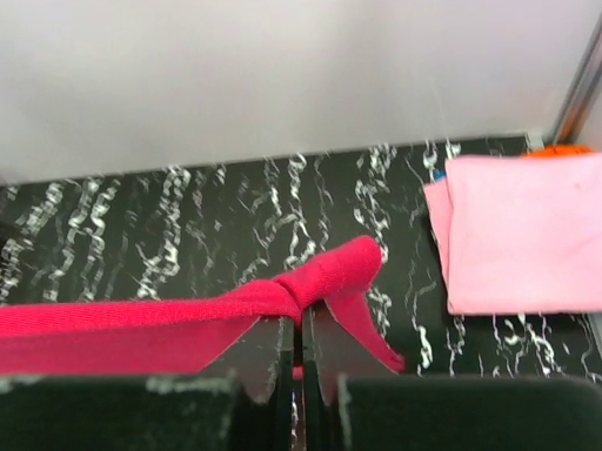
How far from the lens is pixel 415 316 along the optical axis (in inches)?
24.04

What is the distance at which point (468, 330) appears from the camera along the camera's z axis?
589 mm

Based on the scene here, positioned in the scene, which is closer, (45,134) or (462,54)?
(462,54)

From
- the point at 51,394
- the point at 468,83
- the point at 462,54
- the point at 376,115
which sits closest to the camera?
the point at 51,394

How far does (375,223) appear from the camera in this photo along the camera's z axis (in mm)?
696

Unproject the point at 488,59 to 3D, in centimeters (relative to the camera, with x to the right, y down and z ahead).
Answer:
(25.4, -22.5, 62.2)

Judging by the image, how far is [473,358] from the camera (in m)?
0.569

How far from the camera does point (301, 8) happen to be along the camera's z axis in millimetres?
562

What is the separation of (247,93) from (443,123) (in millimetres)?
310

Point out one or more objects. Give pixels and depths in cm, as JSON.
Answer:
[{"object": "folded light pink t-shirt", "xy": [540, 228], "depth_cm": 57.2}]

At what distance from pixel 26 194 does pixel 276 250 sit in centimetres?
50.5

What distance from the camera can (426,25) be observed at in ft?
1.902

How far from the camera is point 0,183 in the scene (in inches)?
34.07

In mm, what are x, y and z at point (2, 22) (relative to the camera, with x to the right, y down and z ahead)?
(-374, -255, 578)

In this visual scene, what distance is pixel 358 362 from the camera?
3.27 inches

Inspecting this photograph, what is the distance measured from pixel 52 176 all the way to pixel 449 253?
0.710 meters

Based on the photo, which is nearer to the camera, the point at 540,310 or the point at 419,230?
the point at 540,310

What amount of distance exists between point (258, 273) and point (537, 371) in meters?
0.390
